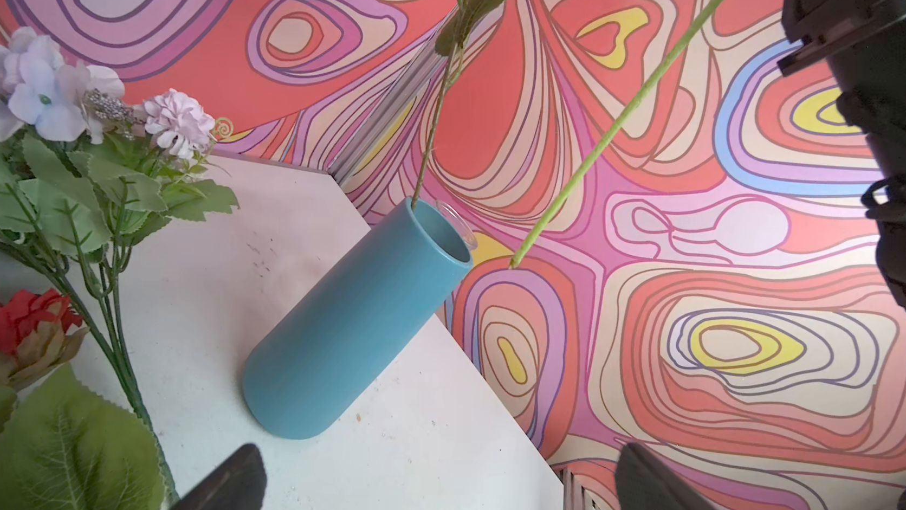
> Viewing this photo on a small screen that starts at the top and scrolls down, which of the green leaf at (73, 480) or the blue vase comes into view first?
the blue vase
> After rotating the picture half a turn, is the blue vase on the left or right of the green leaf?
left
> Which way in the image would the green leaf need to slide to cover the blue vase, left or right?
right
